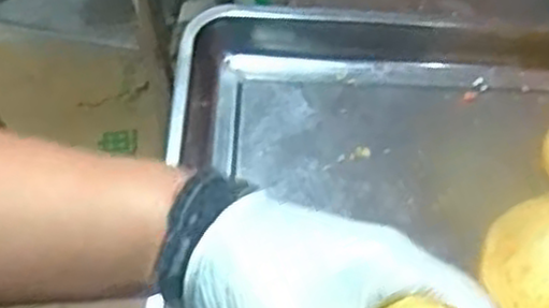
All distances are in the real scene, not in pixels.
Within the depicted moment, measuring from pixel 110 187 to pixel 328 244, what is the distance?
0.290ft

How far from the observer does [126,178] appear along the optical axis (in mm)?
330

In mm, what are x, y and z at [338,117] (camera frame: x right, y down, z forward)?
(54, -31, 688)

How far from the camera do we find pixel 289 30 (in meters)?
0.70

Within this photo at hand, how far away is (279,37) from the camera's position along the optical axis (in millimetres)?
703

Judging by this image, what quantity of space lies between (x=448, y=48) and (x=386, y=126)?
9.4cm

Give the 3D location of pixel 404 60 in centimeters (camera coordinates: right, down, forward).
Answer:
(11.4, -8.2, 71.2)

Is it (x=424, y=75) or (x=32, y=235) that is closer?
(x=32, y=235)

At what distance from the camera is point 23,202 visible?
319mm

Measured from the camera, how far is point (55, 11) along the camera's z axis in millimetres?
1215

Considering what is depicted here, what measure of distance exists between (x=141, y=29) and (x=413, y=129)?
598 mm

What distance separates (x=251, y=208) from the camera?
12.53 inches

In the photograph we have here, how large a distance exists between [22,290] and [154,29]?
877 millimetres

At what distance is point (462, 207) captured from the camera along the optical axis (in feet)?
2.17

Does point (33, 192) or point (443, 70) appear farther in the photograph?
point (443, 70)

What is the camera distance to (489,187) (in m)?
0.67

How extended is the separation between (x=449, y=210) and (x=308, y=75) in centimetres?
16.6

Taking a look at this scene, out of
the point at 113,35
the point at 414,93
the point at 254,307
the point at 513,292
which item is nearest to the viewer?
the point at 254,307

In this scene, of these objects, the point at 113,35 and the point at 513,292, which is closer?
the point at 513,292

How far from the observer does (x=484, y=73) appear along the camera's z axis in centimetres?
71.2

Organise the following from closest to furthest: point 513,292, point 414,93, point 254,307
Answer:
point 254,307, point 513,292, point 414,93

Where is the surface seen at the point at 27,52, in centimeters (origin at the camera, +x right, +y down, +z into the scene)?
(-35.6, -14.8, 121.9)

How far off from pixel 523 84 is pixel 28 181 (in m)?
0.50
